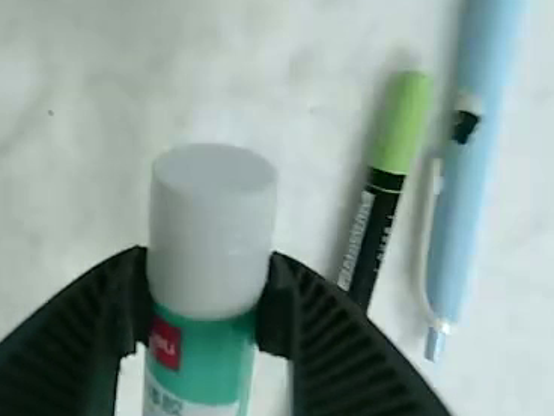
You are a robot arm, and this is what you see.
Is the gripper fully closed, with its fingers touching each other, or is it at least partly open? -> The gripper is partly open, with its fingers on either side of an object.
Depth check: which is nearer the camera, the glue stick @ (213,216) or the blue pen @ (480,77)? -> The glue stick is in front.
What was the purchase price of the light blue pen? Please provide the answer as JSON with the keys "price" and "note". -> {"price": null, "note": "The price cannot be determined from the photo."}
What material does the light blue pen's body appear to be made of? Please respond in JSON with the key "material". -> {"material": "plastic"}
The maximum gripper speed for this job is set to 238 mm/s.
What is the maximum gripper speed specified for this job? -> The maximum gripper speed specified for this job is 238 mm/s.
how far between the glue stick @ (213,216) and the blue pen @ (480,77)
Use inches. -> About 3.9 inches, straight-line.
